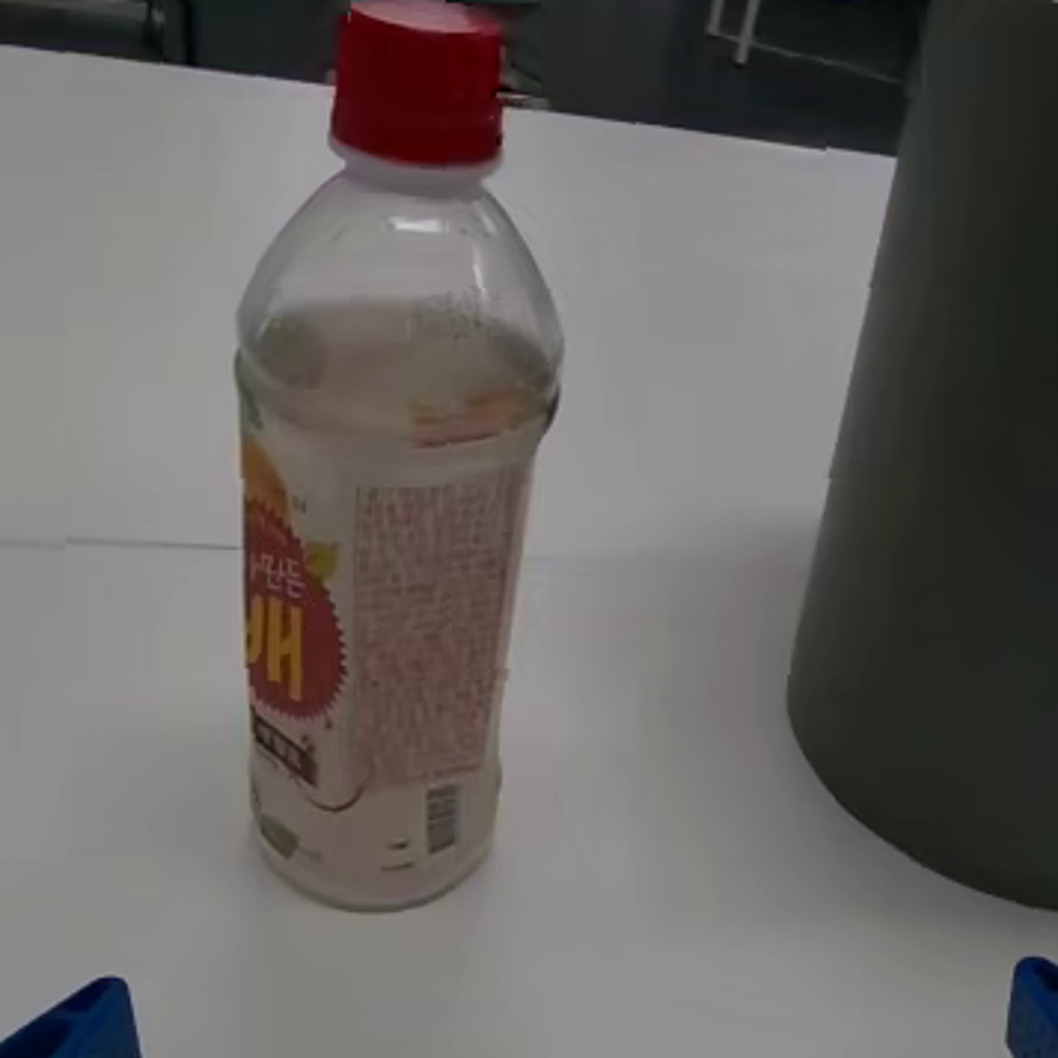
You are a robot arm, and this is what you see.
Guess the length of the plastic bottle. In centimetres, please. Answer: 21.2
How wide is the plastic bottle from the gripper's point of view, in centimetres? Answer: 6.1
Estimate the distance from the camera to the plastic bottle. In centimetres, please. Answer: 23.0
